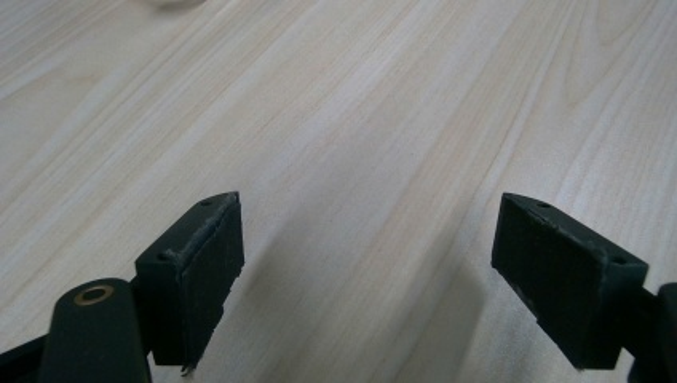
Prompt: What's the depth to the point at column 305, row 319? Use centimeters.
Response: approximately 10.9 centimeters

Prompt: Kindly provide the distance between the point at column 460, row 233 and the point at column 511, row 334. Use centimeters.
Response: approximately 3.4 centimeters

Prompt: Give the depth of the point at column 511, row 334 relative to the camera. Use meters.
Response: approximately 0.107 meters

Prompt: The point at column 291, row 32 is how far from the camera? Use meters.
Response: approximately 0.154 meters

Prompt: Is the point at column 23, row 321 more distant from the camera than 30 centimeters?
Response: no

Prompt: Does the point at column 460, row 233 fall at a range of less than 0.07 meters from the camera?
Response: no

